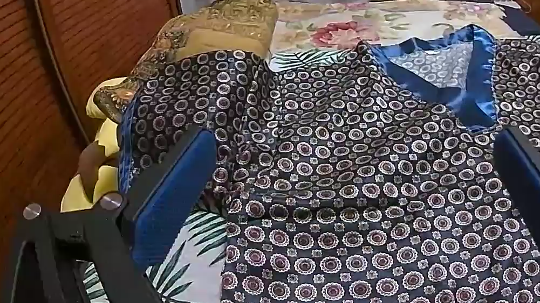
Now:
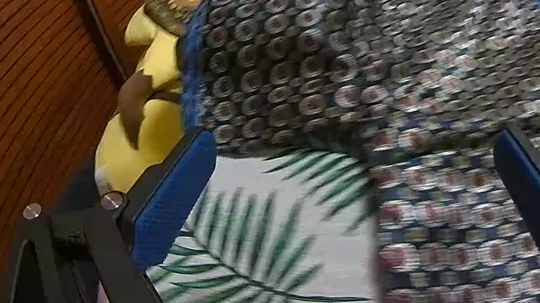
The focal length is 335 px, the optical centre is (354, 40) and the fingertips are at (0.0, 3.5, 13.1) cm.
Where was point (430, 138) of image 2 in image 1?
[267, 208]
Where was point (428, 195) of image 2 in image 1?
[259, 246]
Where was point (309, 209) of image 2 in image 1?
[190, 247]
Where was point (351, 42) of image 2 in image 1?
[234, 134]
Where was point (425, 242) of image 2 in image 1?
[250, 275]
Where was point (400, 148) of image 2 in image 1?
[244, 212]
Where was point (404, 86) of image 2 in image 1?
[265, 169]
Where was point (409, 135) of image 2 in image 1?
[250, 205]
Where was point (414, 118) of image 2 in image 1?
[263, 193]
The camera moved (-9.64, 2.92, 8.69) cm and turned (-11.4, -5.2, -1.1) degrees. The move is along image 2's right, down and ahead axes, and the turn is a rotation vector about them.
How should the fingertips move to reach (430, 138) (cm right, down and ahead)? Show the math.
Match in image 1: (267, 208)
Lens distortion: too large to triangulate
Depth ≈ 19.6 cm
Right of the camera ≈ 4.7 cm
Down from the camera ≈ 6.0 cm
Offset = (right, down, depth) − fingertips = (4.7, 6.0, 19.6) − (0.0, 3.5, 13.1) = (4.7, 2.5, 6.5) cm
Between the fingers? no
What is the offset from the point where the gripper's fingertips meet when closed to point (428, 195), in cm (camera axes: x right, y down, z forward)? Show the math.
Match in image 1: (259, 246)
Lens distortion: too large to triangulate
Depth ≈ 16.9 cm
Right of the camera ≈ 4.1 cm
Down from the camera ≈ 8.7 cm
Offset = (right, down, depth) − fingertips = (4.1, 8.7, 16.9) − (0.0, 3.5, 13.1) = (4.1, 5.2, 3.8) cm
Between the fingers? no
